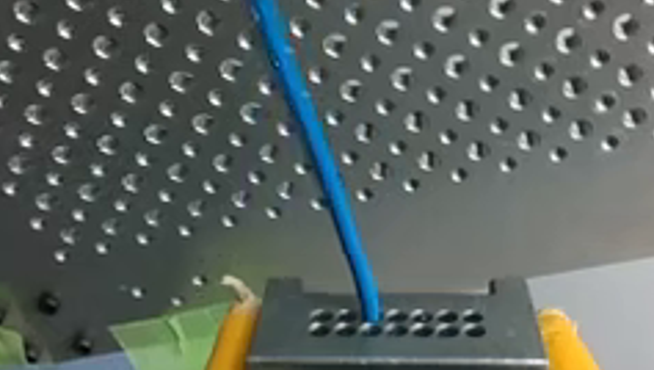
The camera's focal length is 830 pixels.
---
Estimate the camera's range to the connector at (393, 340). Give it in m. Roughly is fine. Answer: 0.10
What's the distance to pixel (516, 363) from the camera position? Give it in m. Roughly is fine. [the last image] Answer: 0.10
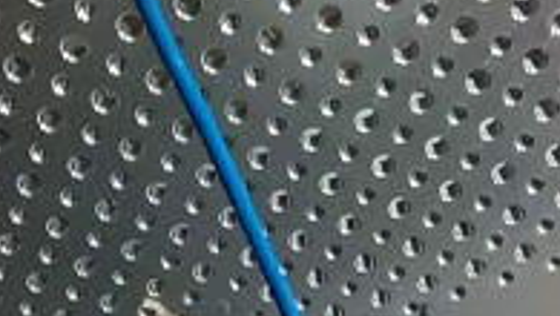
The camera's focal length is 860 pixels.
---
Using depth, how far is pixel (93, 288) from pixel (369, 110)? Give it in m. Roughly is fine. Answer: 0.13
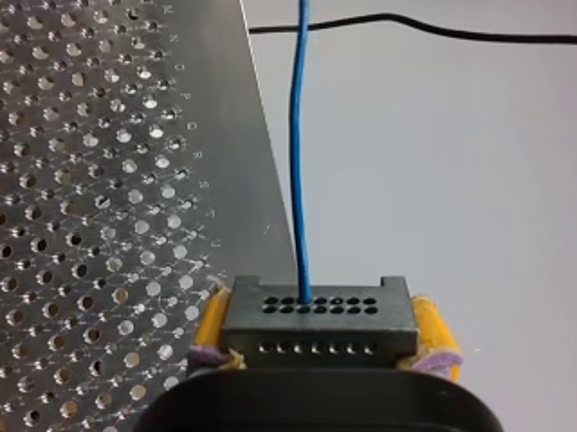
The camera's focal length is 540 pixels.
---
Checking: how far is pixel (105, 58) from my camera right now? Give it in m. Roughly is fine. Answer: 0.36
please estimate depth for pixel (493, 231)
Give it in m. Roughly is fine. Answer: 1.12
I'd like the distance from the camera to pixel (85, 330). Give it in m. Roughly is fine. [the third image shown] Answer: 0.34
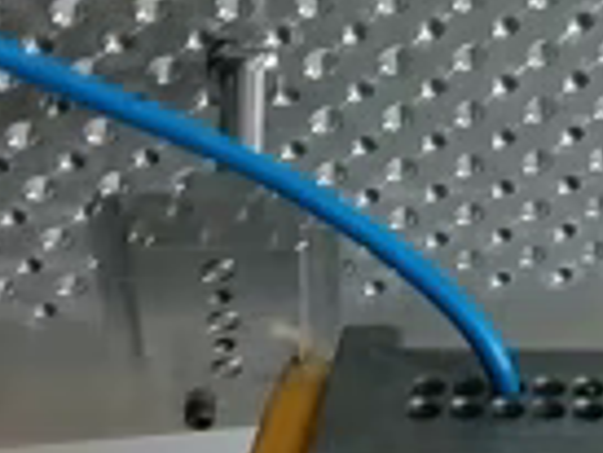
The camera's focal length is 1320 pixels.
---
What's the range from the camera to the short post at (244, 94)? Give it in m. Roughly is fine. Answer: 0.35
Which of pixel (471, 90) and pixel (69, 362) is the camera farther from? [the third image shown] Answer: pixel (471, 90)
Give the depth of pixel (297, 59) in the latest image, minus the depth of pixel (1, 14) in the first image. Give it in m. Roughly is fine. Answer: 0.06
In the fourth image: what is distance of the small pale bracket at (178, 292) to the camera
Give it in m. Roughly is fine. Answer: 0.40
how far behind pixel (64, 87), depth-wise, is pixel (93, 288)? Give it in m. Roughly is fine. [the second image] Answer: 0.05
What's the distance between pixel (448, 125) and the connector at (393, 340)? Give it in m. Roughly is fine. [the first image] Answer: 0.21
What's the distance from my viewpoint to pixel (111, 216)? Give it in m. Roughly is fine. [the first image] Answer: 0.35
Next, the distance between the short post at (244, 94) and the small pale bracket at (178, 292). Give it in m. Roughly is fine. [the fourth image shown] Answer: 0.08
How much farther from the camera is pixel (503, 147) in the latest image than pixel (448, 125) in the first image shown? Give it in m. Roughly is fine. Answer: 0.07
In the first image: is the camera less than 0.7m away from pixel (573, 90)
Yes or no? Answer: yes
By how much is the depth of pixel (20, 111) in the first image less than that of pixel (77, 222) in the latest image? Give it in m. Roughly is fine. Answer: 0.07
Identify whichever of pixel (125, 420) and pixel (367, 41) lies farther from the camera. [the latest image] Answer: pixel (125, 420)
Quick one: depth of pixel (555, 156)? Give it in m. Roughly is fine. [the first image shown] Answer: 0.31
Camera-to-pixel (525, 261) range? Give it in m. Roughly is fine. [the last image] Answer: 0.41
